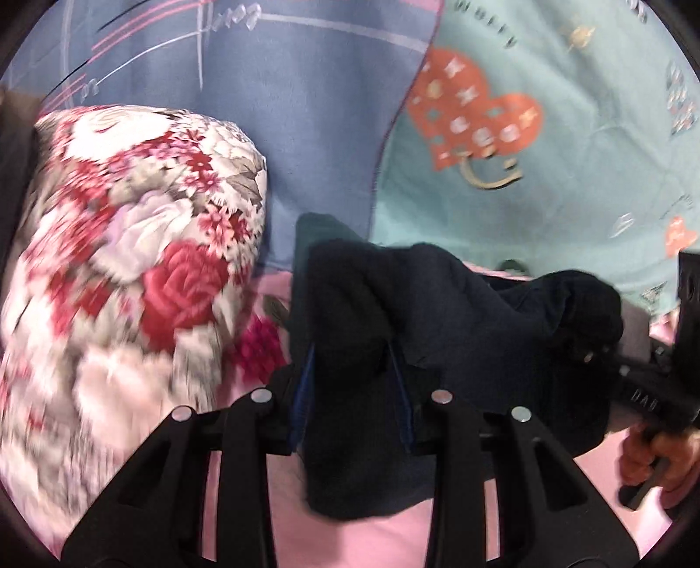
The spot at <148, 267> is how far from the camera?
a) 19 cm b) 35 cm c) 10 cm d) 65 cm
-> c
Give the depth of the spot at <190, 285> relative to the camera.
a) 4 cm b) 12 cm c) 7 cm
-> b
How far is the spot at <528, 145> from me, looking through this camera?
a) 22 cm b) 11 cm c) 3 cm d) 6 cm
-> a
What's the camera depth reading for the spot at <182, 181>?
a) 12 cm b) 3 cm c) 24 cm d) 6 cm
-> a
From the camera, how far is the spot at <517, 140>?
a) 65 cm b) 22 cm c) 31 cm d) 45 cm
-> b
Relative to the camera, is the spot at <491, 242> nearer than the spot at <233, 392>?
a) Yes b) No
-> b
